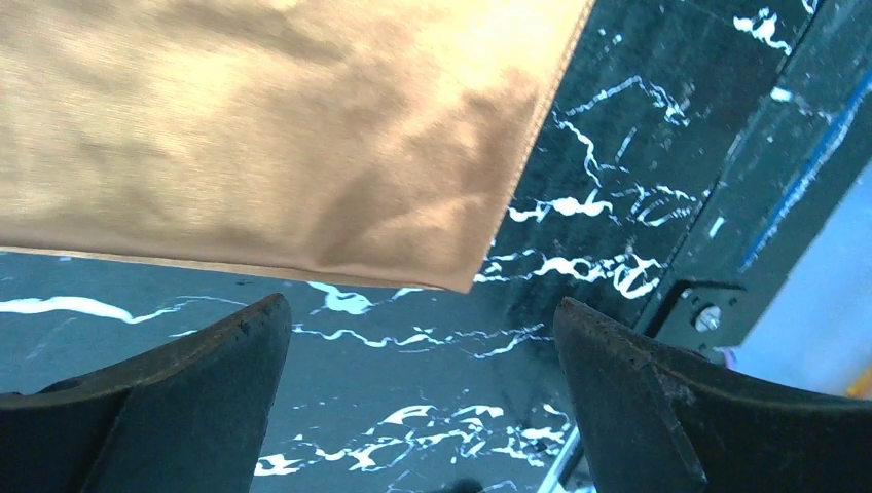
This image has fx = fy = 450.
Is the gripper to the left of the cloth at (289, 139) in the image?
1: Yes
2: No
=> 2
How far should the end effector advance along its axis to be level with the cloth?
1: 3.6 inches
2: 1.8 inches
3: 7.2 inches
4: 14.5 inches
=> 2
